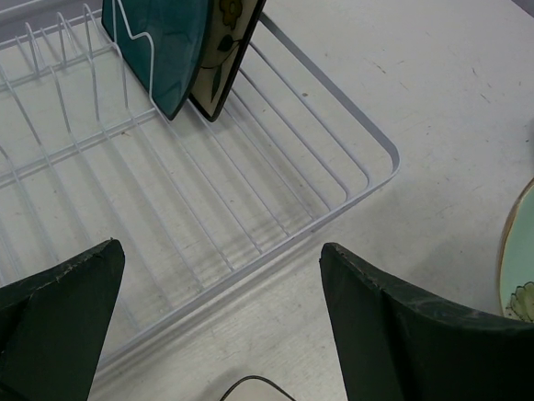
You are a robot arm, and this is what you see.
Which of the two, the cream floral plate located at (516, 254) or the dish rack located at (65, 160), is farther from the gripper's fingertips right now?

The dish rack.

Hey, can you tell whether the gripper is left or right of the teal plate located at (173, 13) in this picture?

Right.

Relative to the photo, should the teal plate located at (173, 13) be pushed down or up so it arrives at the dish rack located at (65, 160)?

Down.

